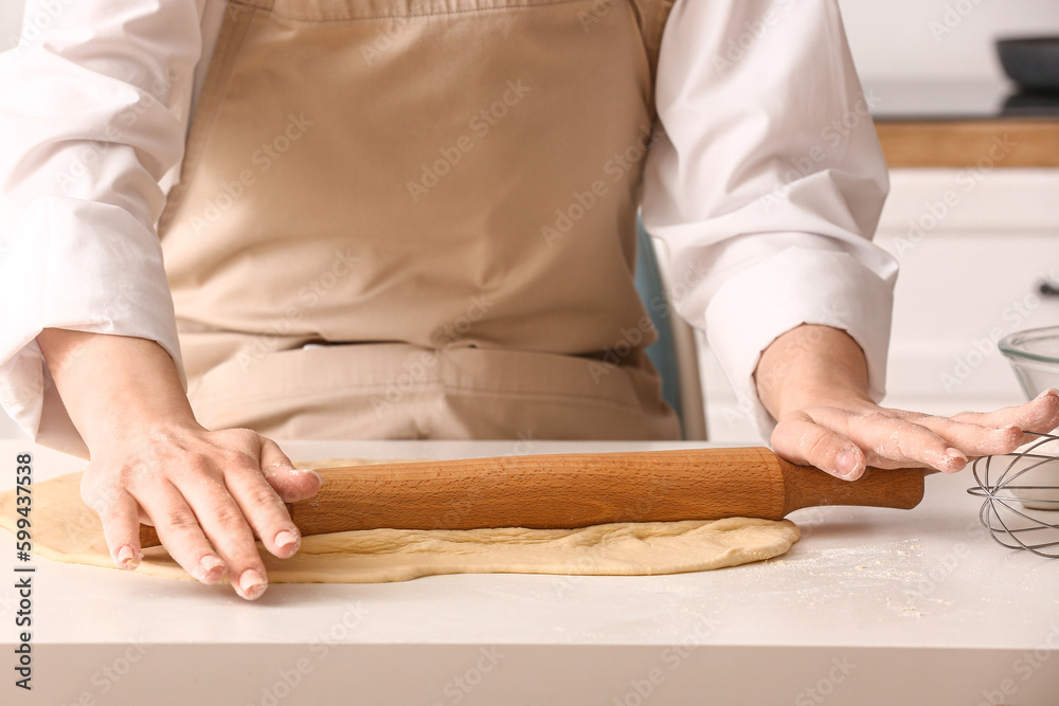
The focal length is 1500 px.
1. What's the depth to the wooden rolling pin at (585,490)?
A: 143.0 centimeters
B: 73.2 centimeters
B
